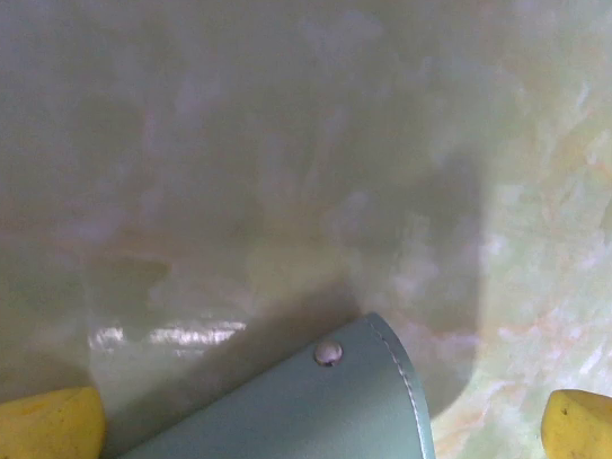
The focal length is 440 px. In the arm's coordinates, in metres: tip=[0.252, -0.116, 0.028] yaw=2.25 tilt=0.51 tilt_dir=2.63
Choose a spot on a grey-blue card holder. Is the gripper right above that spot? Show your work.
Grey-blue card holder: pixel (295, 438)
Where the gripper would land: (321, 383)
Error right in the picture ~ -0.008 m
Error up in the picture ~ -0.008 m
Picture right, in the arm's axes = (cos(yaw), sin(yaw)) = (cos(2.25), sin(2.25)) = (-0.628, 0.778)
Picture up, in the arm's axes = (-sin(yaw), cos(yaw)) = (-0.778, -0.628)
Move = error right * picture right + error up * picture up = -0.008 * (-0.628, 0.778) + (-0.008) * (-0.778, -0.628) = (0.011, -0.001) m
Goal = tip + move = (0.252, -0.116) + (0.011, -0.001) = (0.263, -0.117) m
Distance to move = sqrt(0.011**2 + (-0.001)**2) = 0.011 m
Lined up (within 0.02 m)? 0.011 < 0.02, so yes
